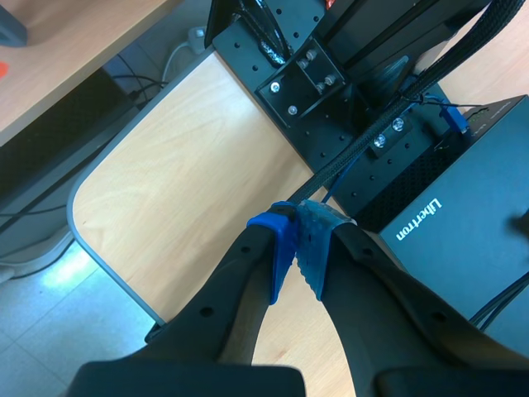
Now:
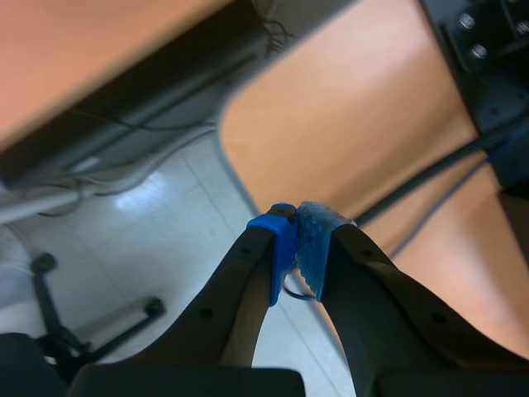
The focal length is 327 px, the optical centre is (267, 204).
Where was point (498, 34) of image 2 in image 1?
[306, 93]
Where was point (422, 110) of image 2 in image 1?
[262, 164]
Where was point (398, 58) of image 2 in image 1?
[228, 124]
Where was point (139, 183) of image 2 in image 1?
[60, 256]
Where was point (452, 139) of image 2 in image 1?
[295, 184]
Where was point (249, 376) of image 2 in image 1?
on the gripper
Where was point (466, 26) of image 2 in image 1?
[274, 90]
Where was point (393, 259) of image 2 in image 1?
hidden
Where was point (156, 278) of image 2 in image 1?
[96, 351]
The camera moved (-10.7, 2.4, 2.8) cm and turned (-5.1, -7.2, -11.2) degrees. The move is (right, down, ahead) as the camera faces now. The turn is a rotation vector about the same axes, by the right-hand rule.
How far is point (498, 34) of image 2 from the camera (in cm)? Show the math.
Match in image 1: (306, 93)
Lens distortion: small
Corrected for the turn = (306, 93) rotated by (5.1, 7.2, 11.2) degrees = (376, 71)
Shift in x = 376 - 498 = -122 px
Pixels from centre = 376 - 267 = 109 px
Depth = (focal length · move right - pixels from centre · move ahead) / shift = (327 · (-10.7) - 109 · 2.8) / (-122) = (-3498.9 - 305.2) / (-122) = -3804.1 / (-122) = 31.2 cm
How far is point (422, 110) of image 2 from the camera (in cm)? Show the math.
Match in image 1: (262, 164)
Lens distortion: small
Corrected for the turn = (262, 164) rotated by (5.1, 7.2, 11.2) degrees = (314, 138)
Shift in x = 314 - 422 = -108 px
Pixels from centre = 314 - 267 = 47 px
Depth = (focal length · move right - pixels from centre · move ahead) / shift = (327 · (-10.7) - 47 · 2.8) / (-108) = (-3498.9 - 131.6) / (-108) = -3630.5 / (-108) = 33.6 cm
